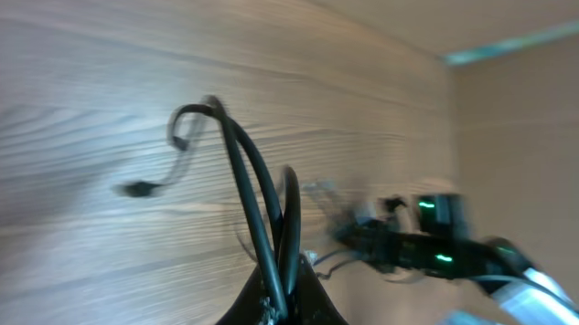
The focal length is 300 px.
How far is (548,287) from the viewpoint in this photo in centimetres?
38.7

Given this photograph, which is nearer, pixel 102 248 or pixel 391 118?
pixel 102 248

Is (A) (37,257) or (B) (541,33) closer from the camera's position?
(A) (37,257)

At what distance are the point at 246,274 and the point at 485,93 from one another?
89.0cm

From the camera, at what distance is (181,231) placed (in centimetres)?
40.8

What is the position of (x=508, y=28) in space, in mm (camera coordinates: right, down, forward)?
(560, -344, 754)

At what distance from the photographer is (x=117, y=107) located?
0.364 meters

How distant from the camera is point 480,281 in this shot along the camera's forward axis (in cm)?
40.9

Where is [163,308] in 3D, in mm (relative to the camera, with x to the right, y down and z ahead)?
(-167, 193, 389)

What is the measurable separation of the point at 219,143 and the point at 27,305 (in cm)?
28.2

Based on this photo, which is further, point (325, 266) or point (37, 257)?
point (325, 266)

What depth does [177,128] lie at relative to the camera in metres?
0.410

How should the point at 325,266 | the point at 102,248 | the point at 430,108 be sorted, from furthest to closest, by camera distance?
the point at 430,108 → the point at 325,266 → the point at 102,248

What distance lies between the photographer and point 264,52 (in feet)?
1.665

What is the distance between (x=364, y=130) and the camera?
675 mm

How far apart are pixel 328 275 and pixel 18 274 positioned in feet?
1.532

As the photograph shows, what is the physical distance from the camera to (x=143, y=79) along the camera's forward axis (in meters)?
0.383

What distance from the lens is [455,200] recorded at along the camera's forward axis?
0.460 m

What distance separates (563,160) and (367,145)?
548mm

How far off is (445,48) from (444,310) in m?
0.785

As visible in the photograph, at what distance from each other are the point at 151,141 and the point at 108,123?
0.172ft

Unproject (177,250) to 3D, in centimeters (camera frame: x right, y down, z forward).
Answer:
(-15.2, 12.0, 40.3)

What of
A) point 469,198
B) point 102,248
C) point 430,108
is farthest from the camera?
point 469,198
